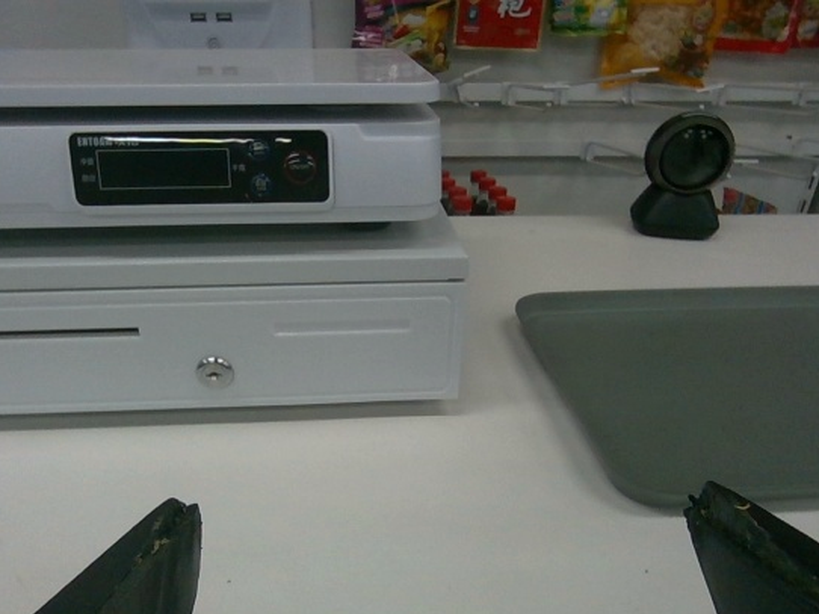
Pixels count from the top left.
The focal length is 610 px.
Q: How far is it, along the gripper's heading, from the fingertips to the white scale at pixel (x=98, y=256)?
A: 26.1 centimetres
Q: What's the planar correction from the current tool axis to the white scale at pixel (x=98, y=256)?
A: 16.9 centimetres left, 5.0 centimetres down
